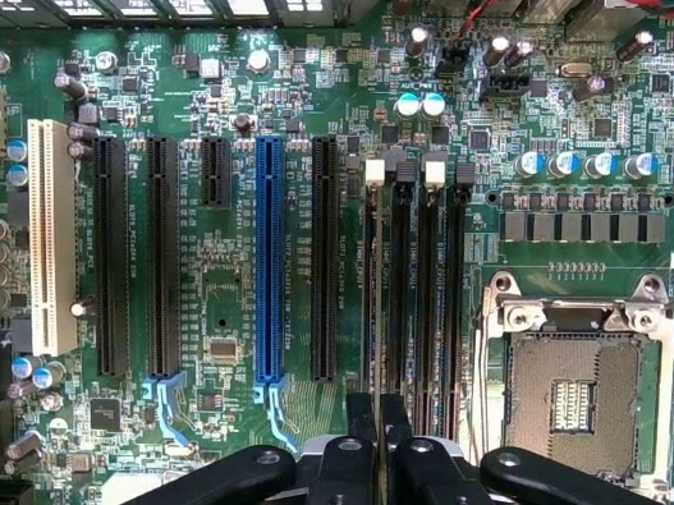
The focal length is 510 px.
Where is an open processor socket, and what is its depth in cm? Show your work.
Position in the image: (578, 395)
Edges: (472, 384), (671, 388)
Apparent span = √((671 - 472)² + (388 - 384)²) = 199 px
True span ≈ 7.7 cm
Distance = focal length · true span / apparent span = 510 · 7.7 / 199 = 19.7 cm
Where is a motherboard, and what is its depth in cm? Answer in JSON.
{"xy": [225, 301], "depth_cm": 19.6}
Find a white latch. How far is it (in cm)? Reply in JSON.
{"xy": [375, 169], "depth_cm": 17.3}
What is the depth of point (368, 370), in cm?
19.4
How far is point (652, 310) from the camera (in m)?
0.187
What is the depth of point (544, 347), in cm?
19.1
